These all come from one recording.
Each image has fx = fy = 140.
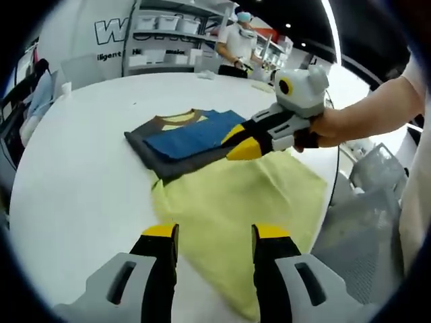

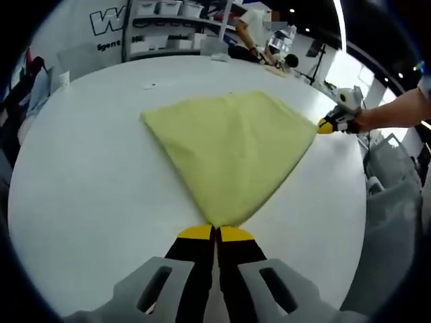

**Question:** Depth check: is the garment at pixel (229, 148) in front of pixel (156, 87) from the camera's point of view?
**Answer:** Yes

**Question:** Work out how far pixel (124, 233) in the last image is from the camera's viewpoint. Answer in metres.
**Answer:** 0.096 m

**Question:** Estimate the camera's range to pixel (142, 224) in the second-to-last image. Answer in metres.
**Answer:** 0.151 m

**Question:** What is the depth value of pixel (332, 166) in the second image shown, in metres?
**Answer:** 0.229 m

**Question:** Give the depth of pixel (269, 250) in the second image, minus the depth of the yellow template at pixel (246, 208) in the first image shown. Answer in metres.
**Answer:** -0.094 m

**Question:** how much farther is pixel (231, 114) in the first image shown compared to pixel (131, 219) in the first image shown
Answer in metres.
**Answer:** 0.287 m

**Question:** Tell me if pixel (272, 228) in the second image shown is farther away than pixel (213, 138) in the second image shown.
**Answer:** No

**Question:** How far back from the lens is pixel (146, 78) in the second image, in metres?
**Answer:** 0.354 m

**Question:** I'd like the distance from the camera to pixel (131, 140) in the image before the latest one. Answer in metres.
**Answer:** 0.240 m

